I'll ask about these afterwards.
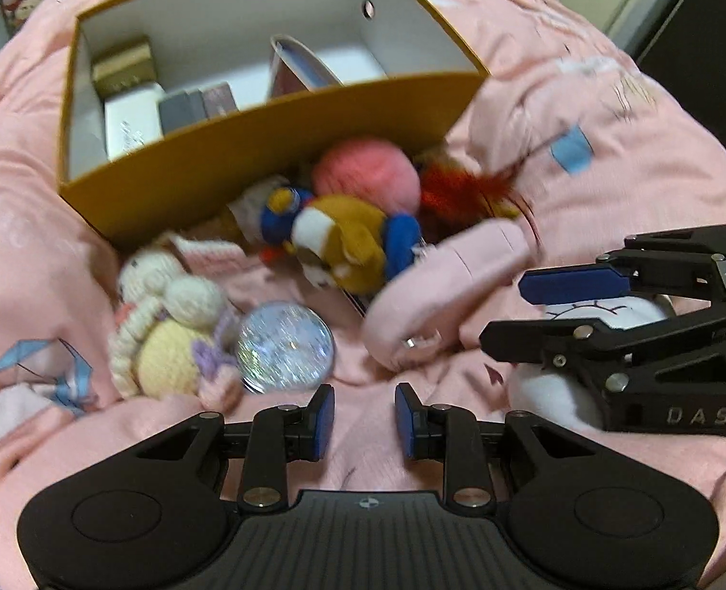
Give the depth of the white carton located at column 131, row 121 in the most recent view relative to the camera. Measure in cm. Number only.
23.9

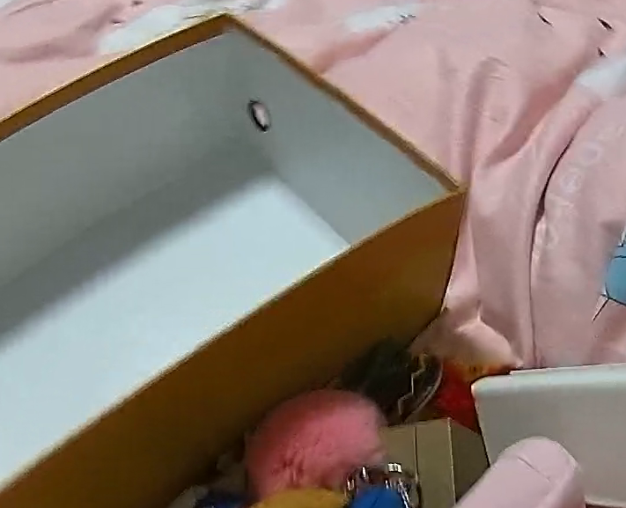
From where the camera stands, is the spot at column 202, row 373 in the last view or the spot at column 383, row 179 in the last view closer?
spot at column 202, row 373 in the last view

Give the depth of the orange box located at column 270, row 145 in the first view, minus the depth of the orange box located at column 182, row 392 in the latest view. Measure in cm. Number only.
-4.7

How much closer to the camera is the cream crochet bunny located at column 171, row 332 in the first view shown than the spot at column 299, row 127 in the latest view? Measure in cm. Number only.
23.1

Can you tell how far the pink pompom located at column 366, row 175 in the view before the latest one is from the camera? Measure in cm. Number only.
22.5

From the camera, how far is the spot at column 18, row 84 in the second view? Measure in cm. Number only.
61.7

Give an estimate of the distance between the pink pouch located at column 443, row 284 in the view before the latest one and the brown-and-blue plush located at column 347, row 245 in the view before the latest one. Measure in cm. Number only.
5.8

